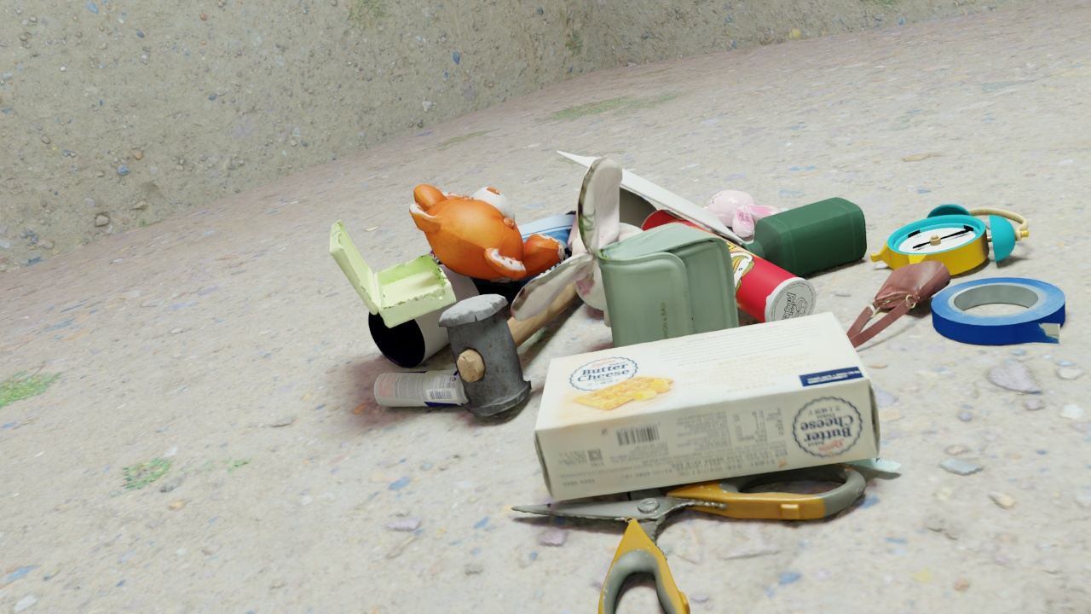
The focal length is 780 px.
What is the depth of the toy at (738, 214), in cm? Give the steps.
Edge pixels: (711, 197), (754, 234)
True span ≈ 7.0 cm
Span in pixels = √((754 - 711)² + (234 - 197)²) = 57 px
Depth = focal length × true span / span in pixels = 780 × 7.0 / 57 = 95.8 cm
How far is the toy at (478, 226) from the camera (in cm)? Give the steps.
Edge pixels: (418, 185), (529, 278)
True span ≈ 14.8 cm
Span in pixels = √((529 - 418)² + (278 - 185)²) = 145 px
Depth = focal length × true span / span in pixels = 780 × 14.8 / 145 = 79.6 cm
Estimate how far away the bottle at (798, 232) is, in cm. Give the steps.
Edge pixels: (746, 248), (864, 215)
True span ≈ 12.5 cm
Span in pixels = √((864 - 746)² + (248 - 215)²) = 123 px
Depth = focal length × true span / span in pixels = 780 × 12.5 / 123 = 79.3 cm
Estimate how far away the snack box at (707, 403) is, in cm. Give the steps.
Edge pixels: (534, 429), (871, 383)
True span ≈ 22.9 cm
Span in pixels = √((871 - 534)² + (429 - 383)²) = 340 px
Depth = focal length × true span / span in pixels = 780 × 22.9 / 340 = 52.5 cm
